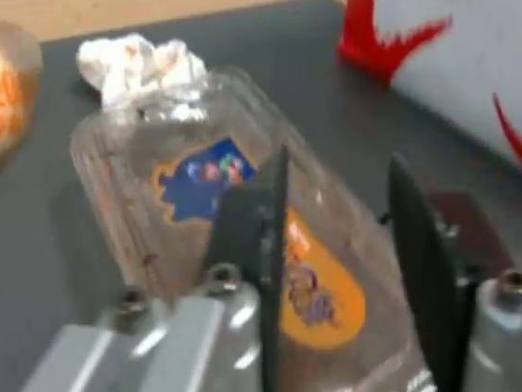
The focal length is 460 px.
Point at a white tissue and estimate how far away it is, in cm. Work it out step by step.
Position in the image: (126, 68)
Endpoints: (86, 79), (185, 46)
Apparent size = sqrt((185 - 86)^2 + (79 - 46)^2) = 104 px
Actual size ≈ 7.2 cm
Depth = focal length * actual size / apparent size = 460 * 7.2 / 104 = 31.8 cm
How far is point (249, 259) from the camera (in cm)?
9.4
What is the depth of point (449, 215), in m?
0.103
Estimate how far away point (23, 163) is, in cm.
27.5
